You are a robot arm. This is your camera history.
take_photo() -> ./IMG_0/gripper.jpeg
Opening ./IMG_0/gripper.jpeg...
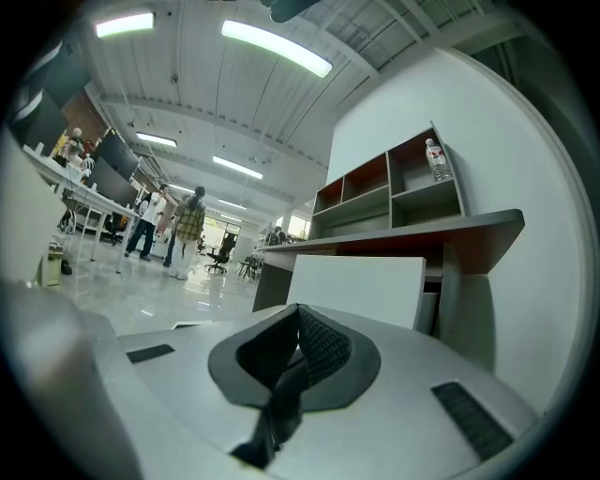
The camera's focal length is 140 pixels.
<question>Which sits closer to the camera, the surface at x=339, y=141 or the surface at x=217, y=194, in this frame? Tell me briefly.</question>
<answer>The surface at x=339, y=141 is closest.</answer>
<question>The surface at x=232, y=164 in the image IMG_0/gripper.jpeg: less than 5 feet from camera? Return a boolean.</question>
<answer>False</answer>
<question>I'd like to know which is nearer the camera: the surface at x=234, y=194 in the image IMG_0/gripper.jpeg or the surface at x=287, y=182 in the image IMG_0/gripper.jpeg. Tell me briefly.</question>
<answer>Should be the surface at x=287, y=182 in the image IMG_0/gripper.jpeg.</answer>
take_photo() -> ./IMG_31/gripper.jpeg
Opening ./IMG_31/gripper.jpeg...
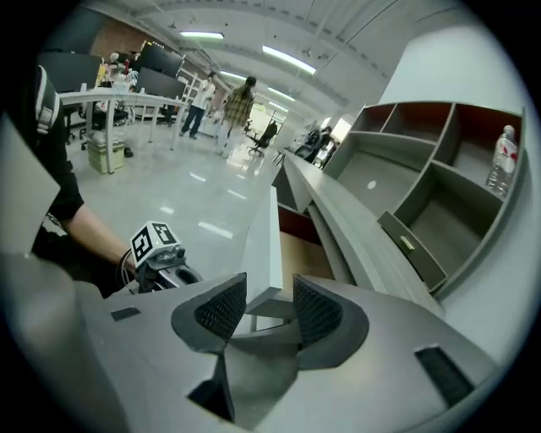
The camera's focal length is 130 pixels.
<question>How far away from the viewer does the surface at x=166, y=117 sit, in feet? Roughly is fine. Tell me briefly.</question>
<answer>The surface at x=166, y=117 sits about 8 feet away.</answer>
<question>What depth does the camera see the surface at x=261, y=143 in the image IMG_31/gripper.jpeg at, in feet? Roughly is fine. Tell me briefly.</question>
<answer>Around 13 feet.</answer>
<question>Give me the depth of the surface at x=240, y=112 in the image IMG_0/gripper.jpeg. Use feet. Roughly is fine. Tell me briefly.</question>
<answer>Approximately 6 feet.</answer>
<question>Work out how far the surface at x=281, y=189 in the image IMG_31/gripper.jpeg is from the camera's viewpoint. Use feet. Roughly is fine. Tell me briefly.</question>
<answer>I'd say 3 feet.</answer>
